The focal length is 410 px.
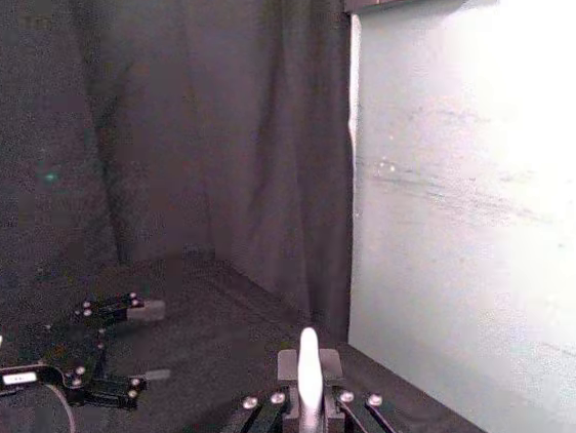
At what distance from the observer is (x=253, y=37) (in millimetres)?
768

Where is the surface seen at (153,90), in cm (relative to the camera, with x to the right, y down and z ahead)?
(-24.9, -23.3, 73.7)

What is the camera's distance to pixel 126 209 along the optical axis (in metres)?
0.782

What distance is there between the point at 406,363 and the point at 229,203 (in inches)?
20.03

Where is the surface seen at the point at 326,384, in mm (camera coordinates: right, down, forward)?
(14, 60, 144)

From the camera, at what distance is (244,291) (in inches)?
27.17

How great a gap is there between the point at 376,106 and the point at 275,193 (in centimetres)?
27.5

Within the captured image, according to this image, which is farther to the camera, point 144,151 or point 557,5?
point 144,151

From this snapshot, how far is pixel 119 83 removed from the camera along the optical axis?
709mm

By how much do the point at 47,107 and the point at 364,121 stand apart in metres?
0.587

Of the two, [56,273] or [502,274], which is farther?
[56,273]

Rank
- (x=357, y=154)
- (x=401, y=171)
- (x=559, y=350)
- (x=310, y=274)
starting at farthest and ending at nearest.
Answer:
(x=310, y=274), (x=357, y=154), (x=401, y=171), (x=559, y=350)

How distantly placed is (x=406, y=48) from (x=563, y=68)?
0.859 feet

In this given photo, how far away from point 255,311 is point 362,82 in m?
0.506

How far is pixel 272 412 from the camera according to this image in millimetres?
126

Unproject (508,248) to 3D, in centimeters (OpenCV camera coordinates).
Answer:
(35.4, 5.2, 65.0)

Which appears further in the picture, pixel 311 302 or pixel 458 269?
pixel 311 302

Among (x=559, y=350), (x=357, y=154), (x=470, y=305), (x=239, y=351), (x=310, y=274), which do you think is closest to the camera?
(x=239, y=351)

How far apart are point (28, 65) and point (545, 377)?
0.957 meters

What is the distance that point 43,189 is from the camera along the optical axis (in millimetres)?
690

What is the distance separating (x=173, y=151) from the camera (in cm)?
78.8

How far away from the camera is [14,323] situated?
60.4 centimetres

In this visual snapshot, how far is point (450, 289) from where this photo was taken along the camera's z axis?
748 millimetres
